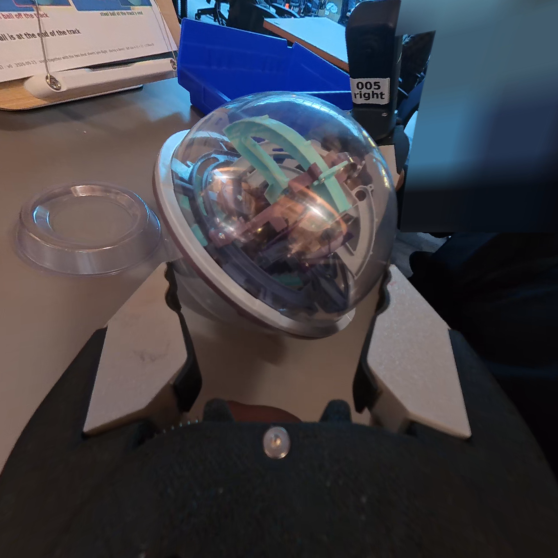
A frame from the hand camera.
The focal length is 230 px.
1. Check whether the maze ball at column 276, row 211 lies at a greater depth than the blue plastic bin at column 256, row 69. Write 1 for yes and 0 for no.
0
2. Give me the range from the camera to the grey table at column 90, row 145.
277 mm
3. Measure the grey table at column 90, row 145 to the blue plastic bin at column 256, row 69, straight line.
369 mm
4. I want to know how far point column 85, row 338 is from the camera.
165 mm
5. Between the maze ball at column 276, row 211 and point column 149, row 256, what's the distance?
165 mm
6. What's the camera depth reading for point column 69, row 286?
181 mm
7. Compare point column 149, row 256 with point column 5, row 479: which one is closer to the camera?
point column 5, row 479
